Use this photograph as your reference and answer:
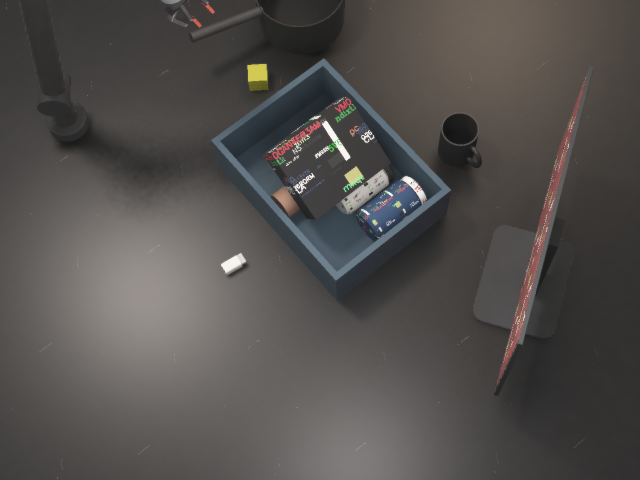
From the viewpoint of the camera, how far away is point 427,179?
2282 mm

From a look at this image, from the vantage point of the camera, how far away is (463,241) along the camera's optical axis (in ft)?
7.66

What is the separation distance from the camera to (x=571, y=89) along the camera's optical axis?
2.46 meters

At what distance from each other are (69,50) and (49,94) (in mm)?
278

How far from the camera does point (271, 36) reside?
8.175ft

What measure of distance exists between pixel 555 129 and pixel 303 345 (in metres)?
0.72

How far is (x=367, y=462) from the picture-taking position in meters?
2.17

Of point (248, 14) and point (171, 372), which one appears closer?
point (171, 372)

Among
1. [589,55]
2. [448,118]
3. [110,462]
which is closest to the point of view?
[110,462]

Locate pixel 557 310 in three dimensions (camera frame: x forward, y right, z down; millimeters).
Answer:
(2263, 478, 142)

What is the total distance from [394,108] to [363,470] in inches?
31.18

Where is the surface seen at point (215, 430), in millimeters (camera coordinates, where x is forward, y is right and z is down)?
(2199, -204, 372)

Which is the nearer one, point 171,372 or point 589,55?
point 171,372

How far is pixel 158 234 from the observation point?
92.89 inches

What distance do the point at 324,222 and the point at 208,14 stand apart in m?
0.58

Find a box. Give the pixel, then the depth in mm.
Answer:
(327, 158), 2234 mm

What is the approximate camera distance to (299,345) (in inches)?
88.97

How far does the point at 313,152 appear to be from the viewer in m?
2.22

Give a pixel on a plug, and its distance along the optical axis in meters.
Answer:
(233, 264), 2.308 meters
